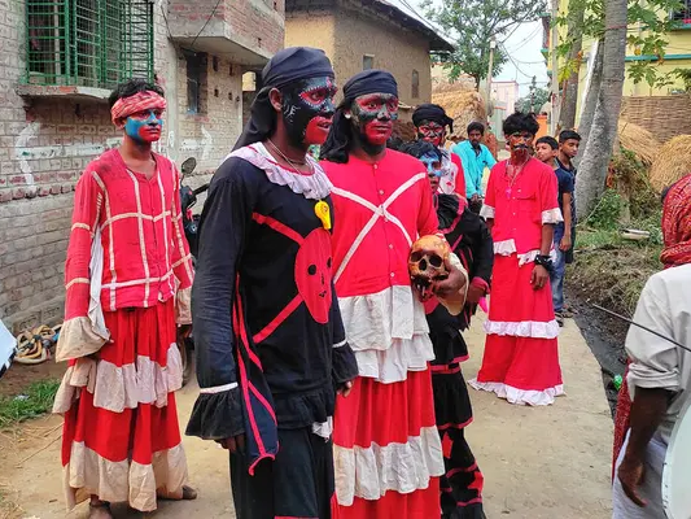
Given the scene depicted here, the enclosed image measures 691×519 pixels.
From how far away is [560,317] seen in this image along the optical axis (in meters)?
8.05

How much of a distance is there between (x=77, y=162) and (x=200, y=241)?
223 inches

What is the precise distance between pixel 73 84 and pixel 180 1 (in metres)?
4.13

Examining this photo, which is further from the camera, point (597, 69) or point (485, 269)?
point (597, 69)

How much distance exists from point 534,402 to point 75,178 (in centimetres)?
506

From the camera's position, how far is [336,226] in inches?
122

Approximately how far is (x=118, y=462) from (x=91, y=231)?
3.89 ft

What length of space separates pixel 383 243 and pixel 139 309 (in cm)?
136

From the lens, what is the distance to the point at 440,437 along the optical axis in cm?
355

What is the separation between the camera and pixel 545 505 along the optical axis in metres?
3.94

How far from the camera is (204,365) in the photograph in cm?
205

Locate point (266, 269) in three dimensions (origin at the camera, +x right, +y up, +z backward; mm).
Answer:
(-256, -31, -2240)

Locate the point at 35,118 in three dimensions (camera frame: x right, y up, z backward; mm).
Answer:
(-2912, 1322, -6513)

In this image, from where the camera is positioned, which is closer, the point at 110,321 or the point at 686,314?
the point at 686,314

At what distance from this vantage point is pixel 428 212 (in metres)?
3.32

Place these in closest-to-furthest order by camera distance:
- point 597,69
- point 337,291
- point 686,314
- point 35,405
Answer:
point 686,314
point 337,291
point 35,405
point 597,69

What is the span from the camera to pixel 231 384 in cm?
205

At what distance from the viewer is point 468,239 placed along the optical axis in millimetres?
3975

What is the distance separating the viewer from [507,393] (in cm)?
560

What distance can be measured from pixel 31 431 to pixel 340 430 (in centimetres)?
288

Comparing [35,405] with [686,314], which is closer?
[686,314]

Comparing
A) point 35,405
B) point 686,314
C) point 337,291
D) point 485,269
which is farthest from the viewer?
point 35,405

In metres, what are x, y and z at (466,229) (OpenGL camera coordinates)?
(0.69, 0.17, -3.98)
